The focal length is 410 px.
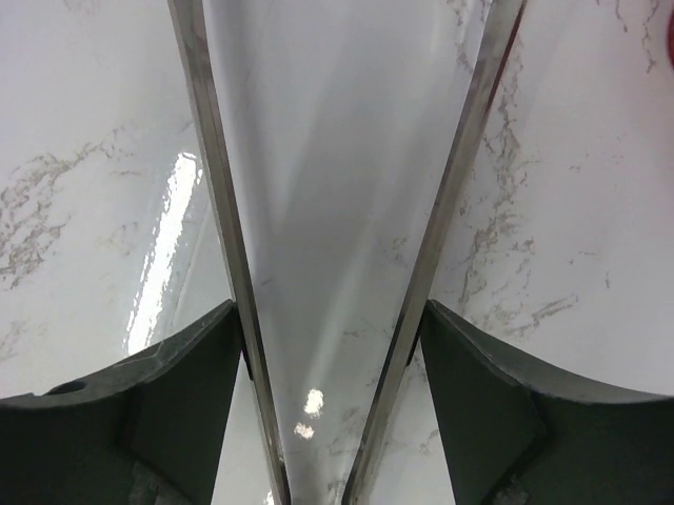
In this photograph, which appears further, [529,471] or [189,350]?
[189,350]

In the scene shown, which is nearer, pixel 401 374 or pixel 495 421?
pixel 495 421

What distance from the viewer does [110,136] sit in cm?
14.1

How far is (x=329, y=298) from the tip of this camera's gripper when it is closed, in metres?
0.007

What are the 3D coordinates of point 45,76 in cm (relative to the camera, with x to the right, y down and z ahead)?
(-9.8, -6.0, 13.7)

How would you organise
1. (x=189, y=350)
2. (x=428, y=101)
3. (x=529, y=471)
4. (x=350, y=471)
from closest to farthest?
(x=529, y=471)
(x=189, y=350)
(x=428, y=101)
(x=350, y=471)

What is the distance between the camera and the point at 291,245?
5.91 inches

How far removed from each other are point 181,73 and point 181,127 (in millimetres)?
18

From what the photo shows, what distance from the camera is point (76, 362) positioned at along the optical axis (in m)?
0.157

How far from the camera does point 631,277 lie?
156mm

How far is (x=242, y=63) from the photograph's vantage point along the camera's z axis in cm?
13.8

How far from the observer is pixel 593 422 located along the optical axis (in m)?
0.051

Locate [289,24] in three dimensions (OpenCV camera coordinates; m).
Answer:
(-0.015, -0.076, 0.136)

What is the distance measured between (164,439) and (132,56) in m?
0.122

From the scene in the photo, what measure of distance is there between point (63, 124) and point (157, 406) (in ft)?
0.372

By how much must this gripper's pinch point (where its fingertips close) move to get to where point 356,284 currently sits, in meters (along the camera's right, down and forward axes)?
(0.010, -0.009, 0.005)

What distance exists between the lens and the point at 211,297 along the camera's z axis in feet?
0.502

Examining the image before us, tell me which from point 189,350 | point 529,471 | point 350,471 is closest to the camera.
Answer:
point 529,471

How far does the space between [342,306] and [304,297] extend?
0.015m

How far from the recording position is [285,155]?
0.473ft

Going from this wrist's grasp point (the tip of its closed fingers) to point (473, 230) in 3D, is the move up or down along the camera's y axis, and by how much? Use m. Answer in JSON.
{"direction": "up", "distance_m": 0.029}

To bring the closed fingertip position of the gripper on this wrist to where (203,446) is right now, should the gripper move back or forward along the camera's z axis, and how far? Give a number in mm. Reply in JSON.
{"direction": "back", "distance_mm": 44}

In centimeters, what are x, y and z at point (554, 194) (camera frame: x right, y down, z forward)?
(8.0, -2.2, 14.9)

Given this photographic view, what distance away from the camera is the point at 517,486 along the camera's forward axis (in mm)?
73

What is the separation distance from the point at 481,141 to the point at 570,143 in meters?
0.032

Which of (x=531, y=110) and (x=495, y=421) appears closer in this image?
(x=495, y=421)
